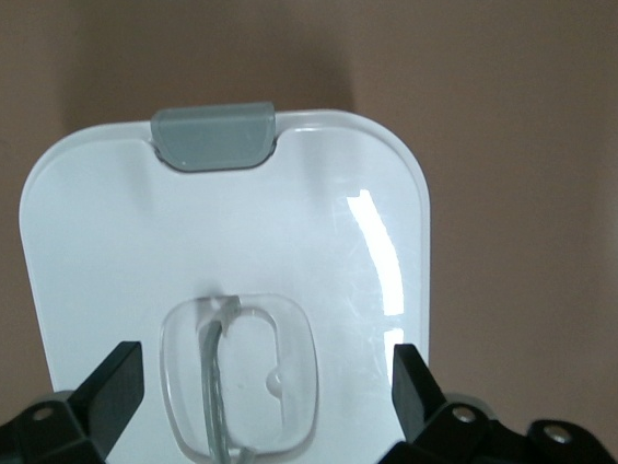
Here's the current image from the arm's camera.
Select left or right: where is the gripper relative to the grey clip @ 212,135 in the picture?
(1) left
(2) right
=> (2) right
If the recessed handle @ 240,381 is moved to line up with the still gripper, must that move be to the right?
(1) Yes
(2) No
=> (1) Yes
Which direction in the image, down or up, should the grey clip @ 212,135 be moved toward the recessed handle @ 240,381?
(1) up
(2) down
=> (2) down
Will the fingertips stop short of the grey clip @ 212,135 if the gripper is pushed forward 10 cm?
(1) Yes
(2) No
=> (2) No
